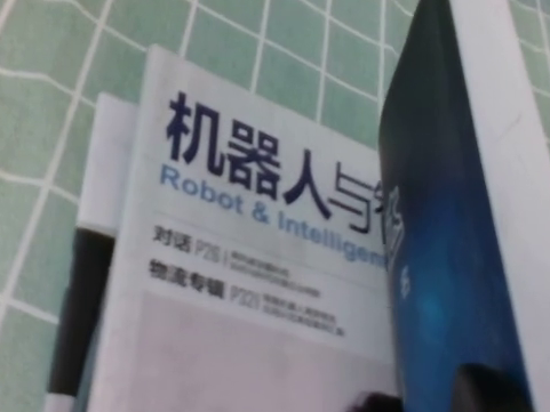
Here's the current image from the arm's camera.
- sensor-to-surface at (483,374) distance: 109 mm
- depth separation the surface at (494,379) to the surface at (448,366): 28 mm
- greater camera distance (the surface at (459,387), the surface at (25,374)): the surface at (25,374)
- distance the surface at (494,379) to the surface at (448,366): 29 mm
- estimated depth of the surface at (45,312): 247 mm
